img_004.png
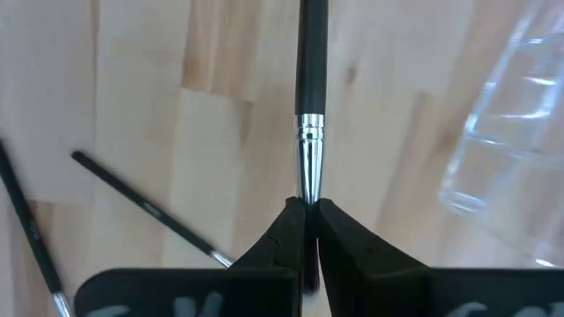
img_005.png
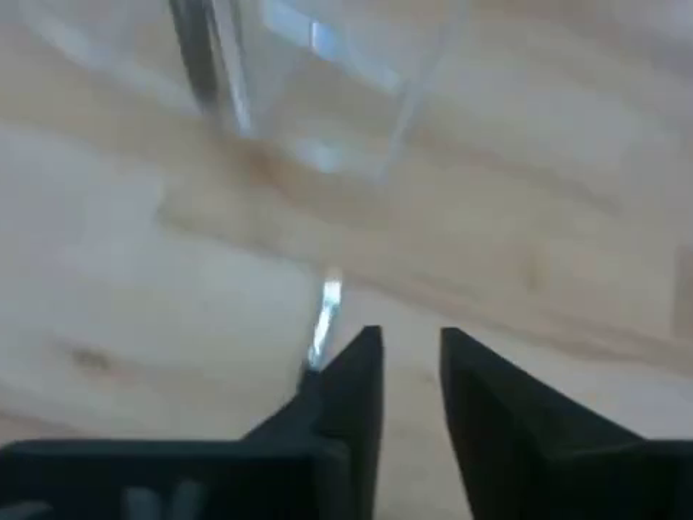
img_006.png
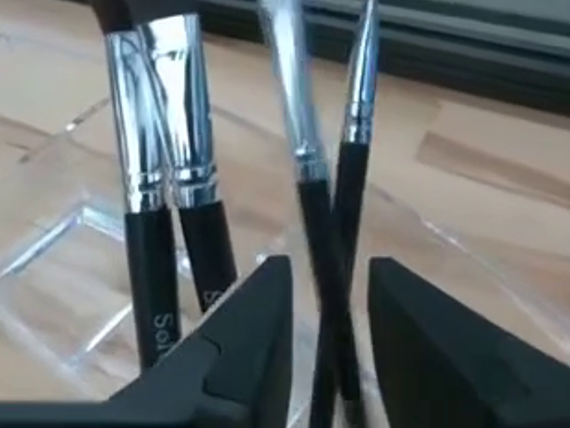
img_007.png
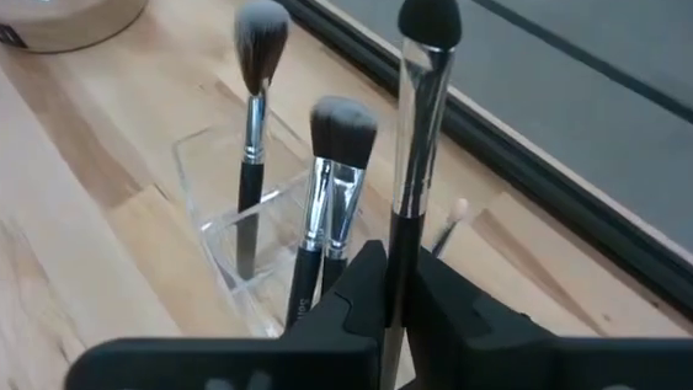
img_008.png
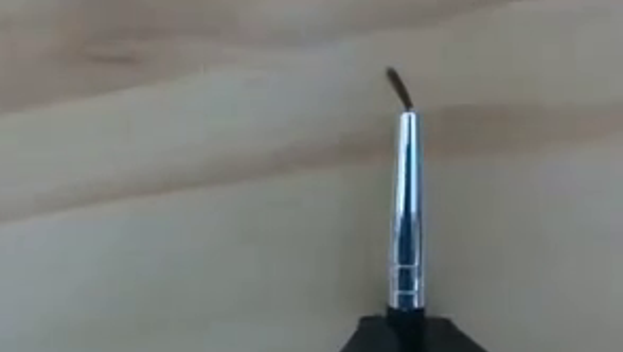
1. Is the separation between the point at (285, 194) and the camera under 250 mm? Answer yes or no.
Yes.
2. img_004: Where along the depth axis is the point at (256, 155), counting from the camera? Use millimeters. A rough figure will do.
185
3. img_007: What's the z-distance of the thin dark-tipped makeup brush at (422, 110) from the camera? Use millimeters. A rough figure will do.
77
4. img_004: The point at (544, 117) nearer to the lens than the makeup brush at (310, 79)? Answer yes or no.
No.
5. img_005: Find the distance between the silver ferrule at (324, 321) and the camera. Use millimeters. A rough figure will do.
175
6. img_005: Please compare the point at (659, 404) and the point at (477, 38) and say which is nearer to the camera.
point at (659, 404)
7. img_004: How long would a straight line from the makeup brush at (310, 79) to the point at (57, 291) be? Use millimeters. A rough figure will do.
210
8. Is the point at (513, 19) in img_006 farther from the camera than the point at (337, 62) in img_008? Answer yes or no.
Yes.
